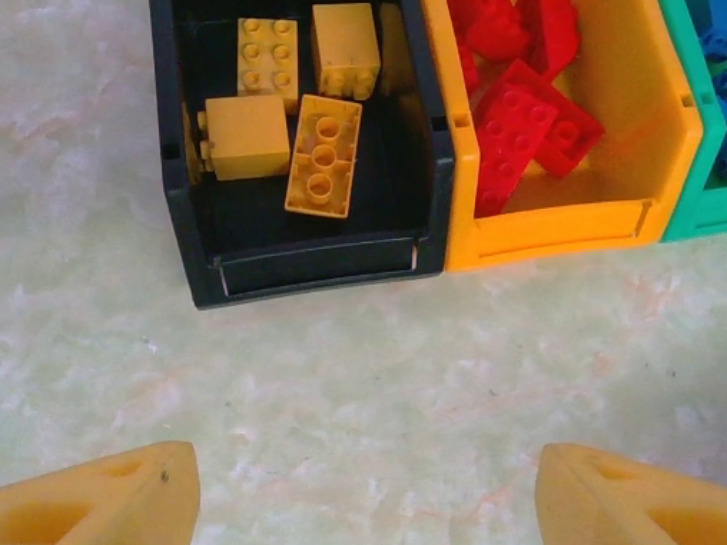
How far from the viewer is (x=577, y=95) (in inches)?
13.16

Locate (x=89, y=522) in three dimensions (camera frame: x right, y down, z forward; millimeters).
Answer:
(-32, 29, 65)

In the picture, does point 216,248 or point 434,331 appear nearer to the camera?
point 216,248

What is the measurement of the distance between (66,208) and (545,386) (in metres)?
0.271

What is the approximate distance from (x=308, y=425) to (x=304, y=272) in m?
0.080

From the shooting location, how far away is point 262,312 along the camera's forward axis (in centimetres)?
29.2

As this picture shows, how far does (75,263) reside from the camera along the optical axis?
0.931 feet

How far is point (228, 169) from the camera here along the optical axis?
0.937 ft

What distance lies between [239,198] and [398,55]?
109mm

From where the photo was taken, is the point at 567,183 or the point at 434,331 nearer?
the point at 434,331

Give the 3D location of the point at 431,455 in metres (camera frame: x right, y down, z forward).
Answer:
(0.035, 0.093, 0.289)

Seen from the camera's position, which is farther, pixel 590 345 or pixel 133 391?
pixel 590 345

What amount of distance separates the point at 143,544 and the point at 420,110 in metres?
0.213

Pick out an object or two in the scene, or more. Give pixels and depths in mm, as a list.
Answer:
- orange bin (555, 232): 282 mm
- black bin (304, 273): 263 mm

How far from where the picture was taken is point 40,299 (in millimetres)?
278

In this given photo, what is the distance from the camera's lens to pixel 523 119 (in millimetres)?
286

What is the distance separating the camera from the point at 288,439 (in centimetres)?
28.1

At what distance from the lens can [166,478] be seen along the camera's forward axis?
81 mm
